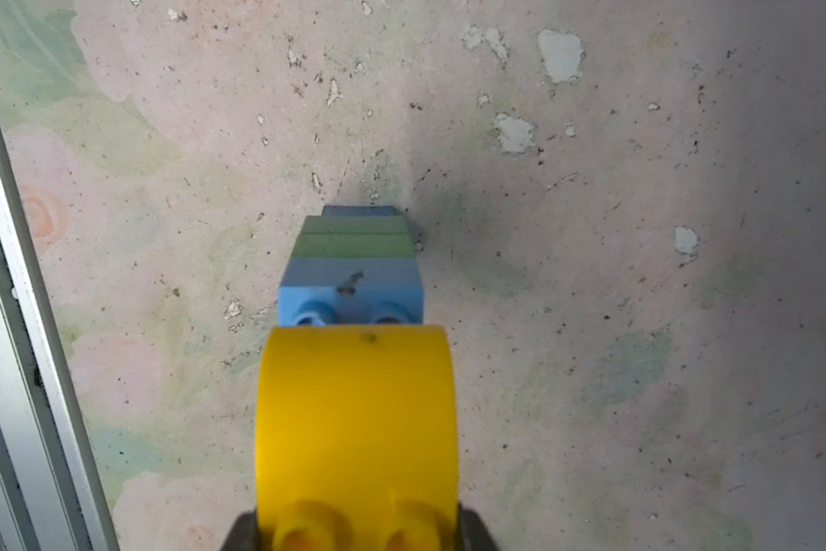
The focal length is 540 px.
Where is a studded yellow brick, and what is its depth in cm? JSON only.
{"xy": [356, 391], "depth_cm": 8.6}
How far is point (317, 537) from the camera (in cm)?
8.3
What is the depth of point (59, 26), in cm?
23.1
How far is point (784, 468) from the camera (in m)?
0.288
